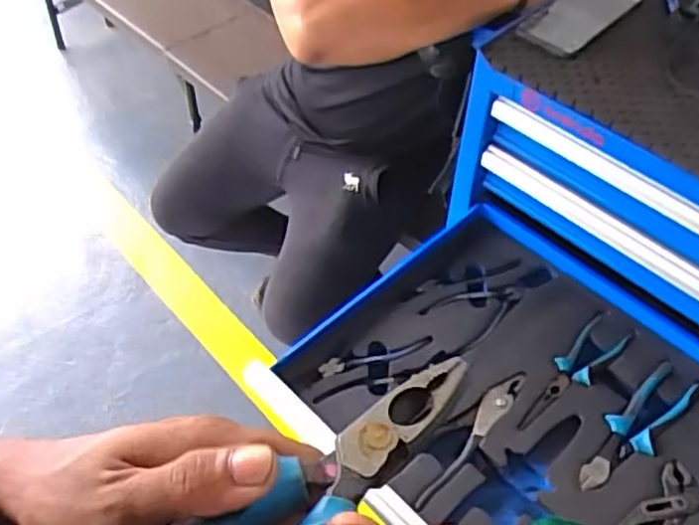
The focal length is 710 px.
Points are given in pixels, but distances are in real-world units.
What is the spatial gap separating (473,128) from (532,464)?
402mm

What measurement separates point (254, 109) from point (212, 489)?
1167 mm

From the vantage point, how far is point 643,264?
837mm

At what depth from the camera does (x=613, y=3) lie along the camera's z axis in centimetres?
86.0

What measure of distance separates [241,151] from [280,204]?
280 millimetres

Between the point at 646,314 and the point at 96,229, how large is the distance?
57.63 inches

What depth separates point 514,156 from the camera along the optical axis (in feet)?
2.836

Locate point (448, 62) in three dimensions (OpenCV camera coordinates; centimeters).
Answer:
(12.7, -25.7, 92.2)

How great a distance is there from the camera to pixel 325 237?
124.3 cm

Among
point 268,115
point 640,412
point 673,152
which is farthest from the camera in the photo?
point 268,115

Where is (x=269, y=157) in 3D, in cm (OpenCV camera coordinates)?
(-14.9, -19.5, 131.8)

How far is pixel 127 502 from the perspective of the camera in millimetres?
260

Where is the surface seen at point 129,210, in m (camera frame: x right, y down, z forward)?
(-0.600, -0.142, 1.912)

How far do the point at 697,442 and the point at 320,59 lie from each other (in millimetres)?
597

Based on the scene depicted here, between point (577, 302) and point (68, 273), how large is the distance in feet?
4.535

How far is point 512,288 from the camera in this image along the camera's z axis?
2.931ft

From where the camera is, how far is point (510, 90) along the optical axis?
2.633 ft

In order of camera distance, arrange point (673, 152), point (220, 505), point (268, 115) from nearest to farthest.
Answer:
point (220, 505)
point (673, 152)
point (268, 115)

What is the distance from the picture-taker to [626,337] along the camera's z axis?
0.857m

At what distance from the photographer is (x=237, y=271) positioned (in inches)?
68.89

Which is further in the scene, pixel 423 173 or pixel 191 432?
pixel 423 173

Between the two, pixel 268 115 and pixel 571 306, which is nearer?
pixel 571 306
